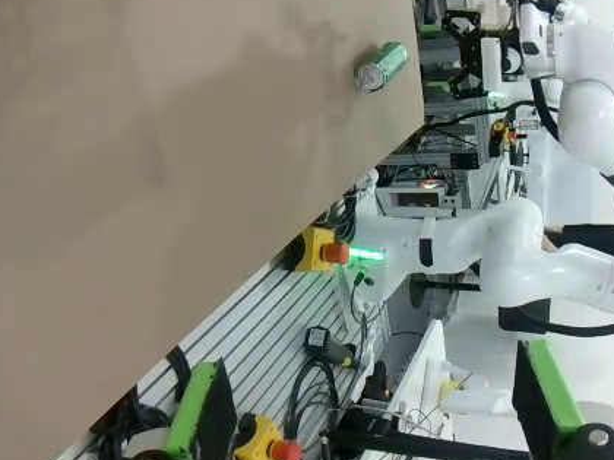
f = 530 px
**Question:** Okay, the spot at (285, 168) versus the spot at (407, 72): which one's closer to the camera?
**Answer:** That's the spot at (285, 168).

**Question:** I'm trying to tell which is farther from the camera, the spot at (461, 159) or the spot at (342, 381).
**Answer:** The spot at (461, 159).

**Question:** Give the depth of the spot at (325, 384) relative to the camera.
**Answer:** The spot at (325, 384) sits about 41.0 inches away.

**Question:** Based on this photo, what's the distance between the spot at (396, 403) and the spot at (407, 72)?
**Answer:** They're about 28.4 inches apart.

**Question:** Distance, the spot at (285, 168) to the spot at (325, 384)?
**Answer:** Approximately 21.8 inches.

